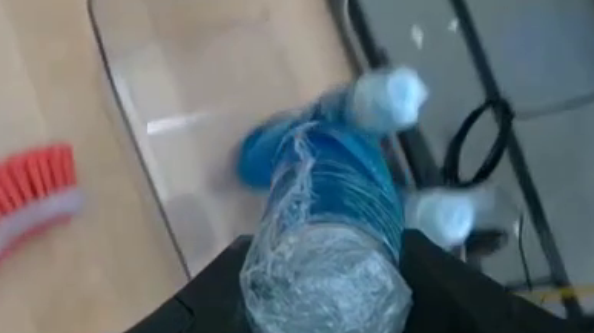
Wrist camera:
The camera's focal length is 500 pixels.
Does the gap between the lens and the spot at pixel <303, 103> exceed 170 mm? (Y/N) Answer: Y
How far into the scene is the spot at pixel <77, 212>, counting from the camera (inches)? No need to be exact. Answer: 13 in
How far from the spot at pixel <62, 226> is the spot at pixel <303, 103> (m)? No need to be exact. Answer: 0.21 m
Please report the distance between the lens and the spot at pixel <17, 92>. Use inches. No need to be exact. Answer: 13 in
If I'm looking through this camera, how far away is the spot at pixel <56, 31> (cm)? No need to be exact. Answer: 34 cm
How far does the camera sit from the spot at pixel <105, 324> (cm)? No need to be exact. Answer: 32 cm
